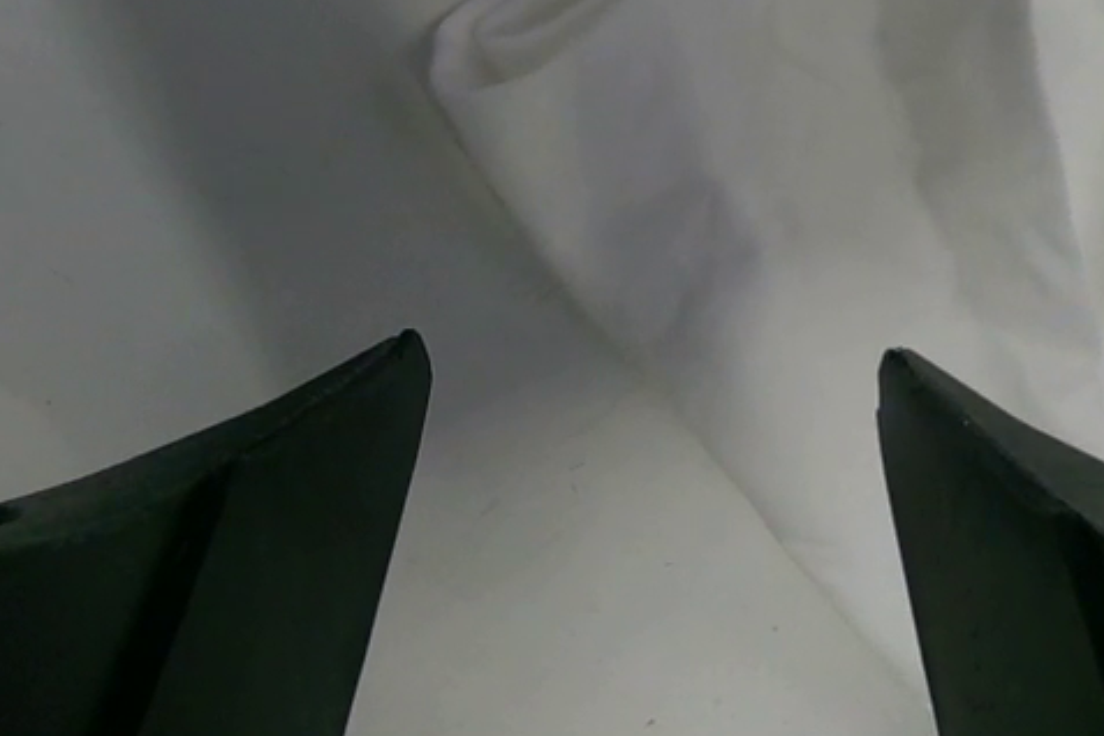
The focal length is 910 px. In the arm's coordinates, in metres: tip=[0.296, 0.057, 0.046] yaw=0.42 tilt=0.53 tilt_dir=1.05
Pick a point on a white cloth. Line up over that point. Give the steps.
White cloth: at (862, 89)
Spot straight below the gripper: (578, 255)
Error right in the picture ~ 0.061 m
Error up in the picture ~ 0.025 m
Picture right, in the arm's axes = (cos(yaw), sin(yaw)) = (cos(0.42), sin(0.42)) = (0.913, 0.408)
Picture up, in the arm's axes = (-sin(yaw), cos(yaw)) = (-0.408, 0.913)
Move = error right * picture right + error up * picture up = 0.061 * (0.913, 0.408) + 0.025 * (-0.408, 0.913) = (0.045, 0.048) m
Goal = tip + move = (0.296, 0.057) + (0.045, 0.048) = (0.341, 0.105) m
Distance to move = sqrt(0.045**2 + 0.048**2) = 0.066 m
Lined up already (within 0.02 m)? 0.066 >= 0.02, so no
